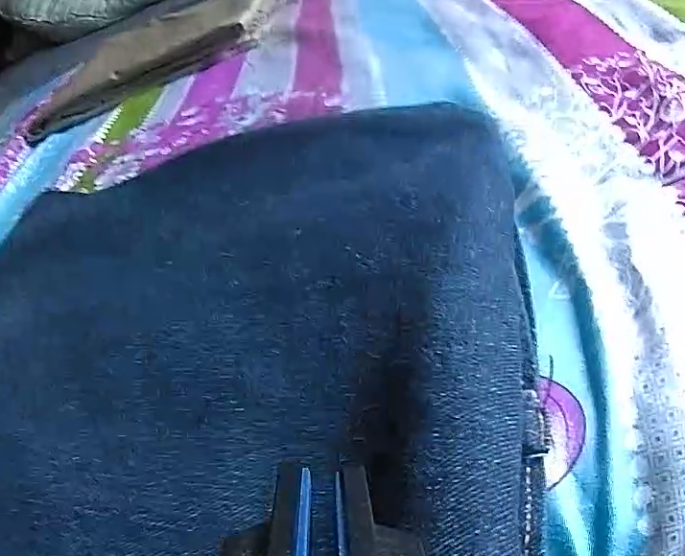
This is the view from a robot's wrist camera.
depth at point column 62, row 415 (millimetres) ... 157
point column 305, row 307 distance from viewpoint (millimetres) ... 157
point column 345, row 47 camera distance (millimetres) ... 488
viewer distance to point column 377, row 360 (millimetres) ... 137
